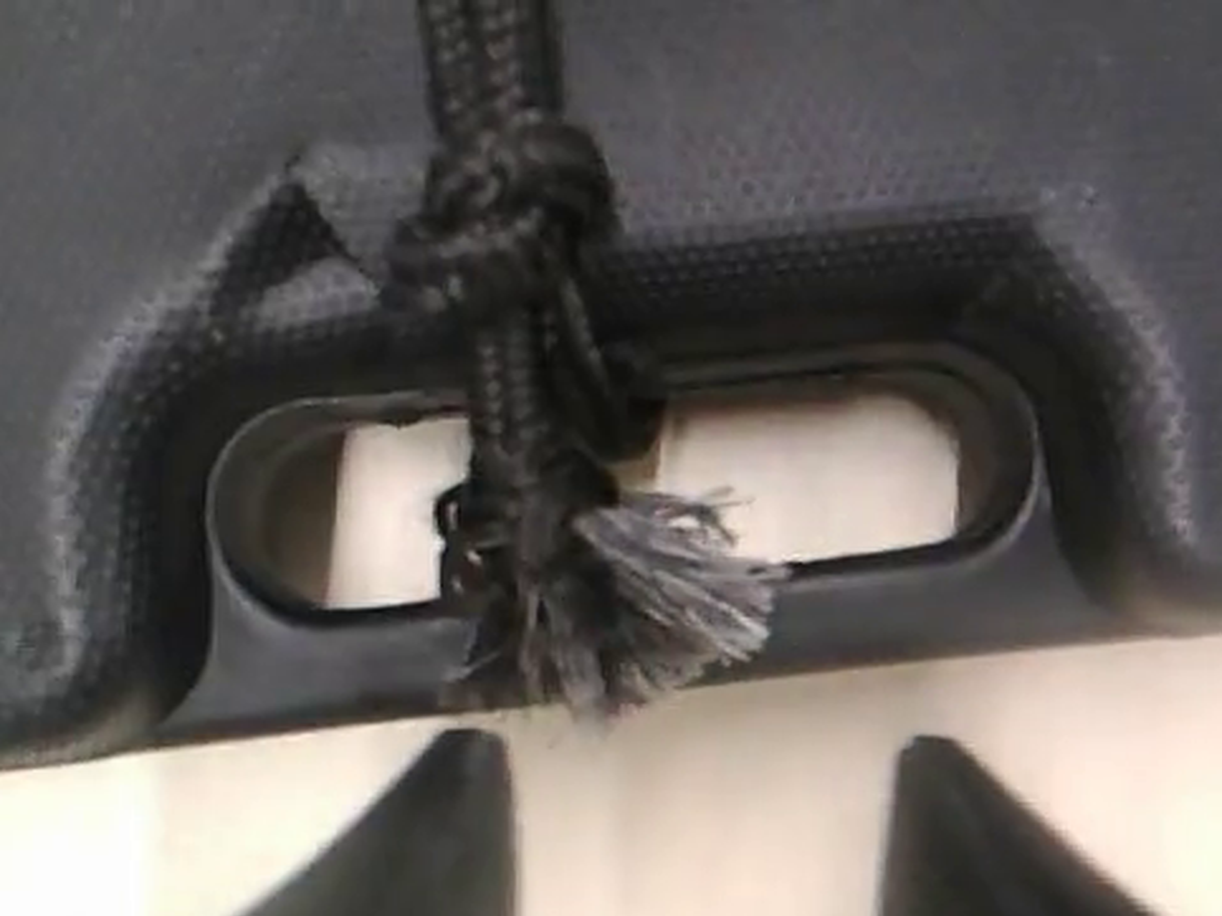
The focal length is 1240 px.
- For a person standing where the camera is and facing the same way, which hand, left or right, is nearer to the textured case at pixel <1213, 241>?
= right
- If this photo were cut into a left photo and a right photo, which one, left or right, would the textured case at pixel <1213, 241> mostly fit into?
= right
